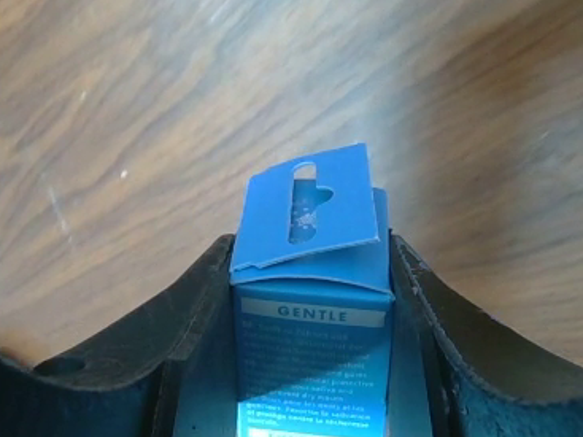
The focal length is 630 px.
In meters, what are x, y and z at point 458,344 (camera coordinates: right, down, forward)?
(0.022, 0.016, 0.081)

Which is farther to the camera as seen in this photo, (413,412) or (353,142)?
(353,142)

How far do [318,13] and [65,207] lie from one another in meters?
0.175

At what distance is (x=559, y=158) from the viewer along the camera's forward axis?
182 mm

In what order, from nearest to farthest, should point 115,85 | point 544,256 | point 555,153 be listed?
point 555,153 → point 544,256 → point 115,85

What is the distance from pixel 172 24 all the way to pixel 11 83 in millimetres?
97

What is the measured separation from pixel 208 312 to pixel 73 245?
0.245 metres

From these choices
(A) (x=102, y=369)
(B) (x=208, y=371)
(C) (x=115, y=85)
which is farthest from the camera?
(C) (x=115, y=85)

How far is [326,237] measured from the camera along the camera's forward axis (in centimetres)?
12.3

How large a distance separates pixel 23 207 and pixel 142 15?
14.8 cm

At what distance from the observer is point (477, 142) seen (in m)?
0.191

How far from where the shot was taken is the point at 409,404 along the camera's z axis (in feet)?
0.315

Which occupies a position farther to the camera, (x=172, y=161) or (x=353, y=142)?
(x=172, y=161)

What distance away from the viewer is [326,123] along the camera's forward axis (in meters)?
0.212

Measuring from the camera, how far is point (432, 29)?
0.176 metres

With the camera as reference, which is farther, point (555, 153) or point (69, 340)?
point (69, 340)

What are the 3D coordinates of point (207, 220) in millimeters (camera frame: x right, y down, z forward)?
(-35, 0, 267)

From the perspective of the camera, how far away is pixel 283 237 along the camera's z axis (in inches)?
4.91

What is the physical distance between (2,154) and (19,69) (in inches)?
2.25

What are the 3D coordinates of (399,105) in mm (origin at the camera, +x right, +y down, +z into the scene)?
(34, -36, 195)

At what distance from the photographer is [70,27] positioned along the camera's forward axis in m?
0.238

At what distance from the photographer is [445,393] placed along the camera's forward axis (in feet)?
0.218

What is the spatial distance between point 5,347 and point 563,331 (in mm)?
354
